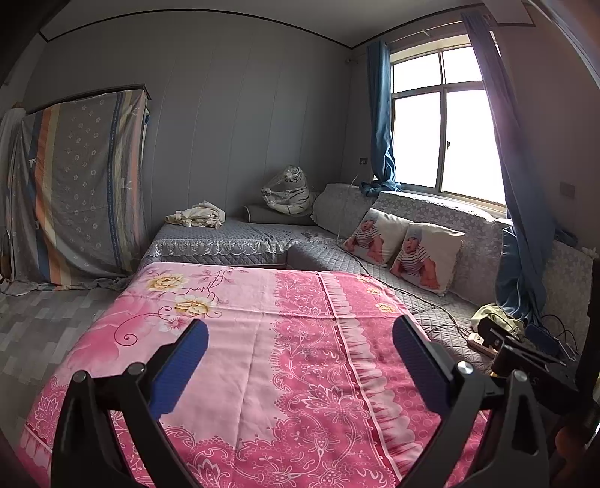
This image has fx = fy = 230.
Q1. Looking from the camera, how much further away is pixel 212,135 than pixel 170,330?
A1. 1618 millimeters.

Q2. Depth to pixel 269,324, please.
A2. 437 millimeters.

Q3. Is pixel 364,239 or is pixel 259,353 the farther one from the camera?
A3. Pixel 364,239.

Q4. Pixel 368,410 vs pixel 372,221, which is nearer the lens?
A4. Pixel 368,410.

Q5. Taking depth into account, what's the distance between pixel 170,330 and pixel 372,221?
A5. 1435 millimeters.

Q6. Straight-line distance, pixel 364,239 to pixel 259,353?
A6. 1257 millimeters.

